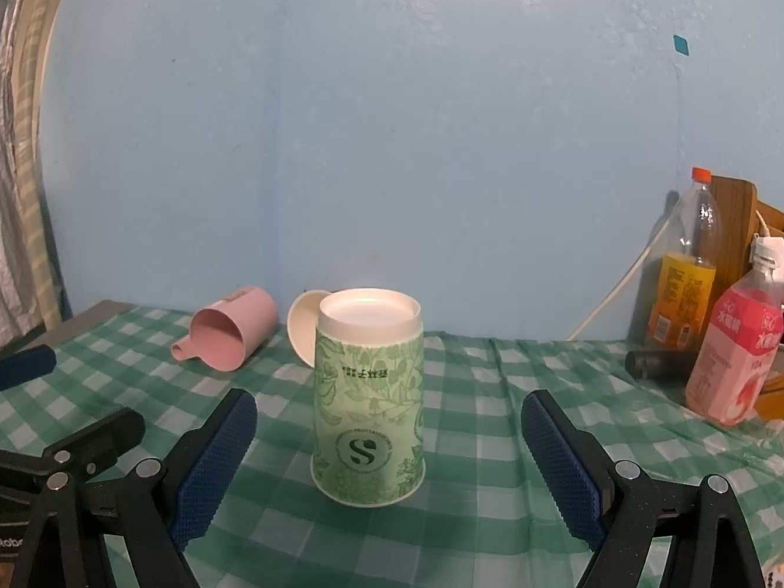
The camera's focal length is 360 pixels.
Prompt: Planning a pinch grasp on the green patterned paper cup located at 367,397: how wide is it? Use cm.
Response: I'd estimate 6.5cm.

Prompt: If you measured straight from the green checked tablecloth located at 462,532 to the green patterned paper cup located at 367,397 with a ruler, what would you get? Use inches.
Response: They're about 4.5in apart.

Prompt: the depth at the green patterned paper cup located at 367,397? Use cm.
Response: That's 19.1cm.

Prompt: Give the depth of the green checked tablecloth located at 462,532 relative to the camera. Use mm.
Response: Looks like 196mm.

